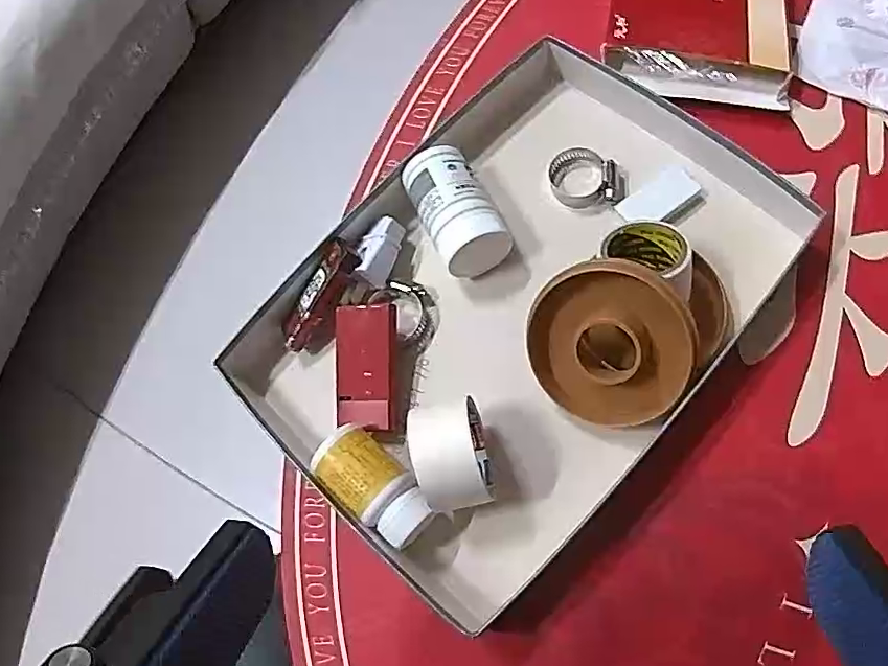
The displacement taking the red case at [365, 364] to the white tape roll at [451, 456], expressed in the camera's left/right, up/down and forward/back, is 5 cm to the right, 4 cm down and 5 cm back.
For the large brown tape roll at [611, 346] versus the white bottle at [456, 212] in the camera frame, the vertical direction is down.
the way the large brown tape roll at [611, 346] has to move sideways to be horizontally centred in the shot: left.
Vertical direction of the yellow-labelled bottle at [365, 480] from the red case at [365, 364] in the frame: down
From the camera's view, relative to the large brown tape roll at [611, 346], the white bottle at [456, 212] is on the left.
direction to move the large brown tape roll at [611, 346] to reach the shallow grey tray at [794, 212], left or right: right
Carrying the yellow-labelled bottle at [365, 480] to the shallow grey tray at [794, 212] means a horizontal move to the right in the frame.
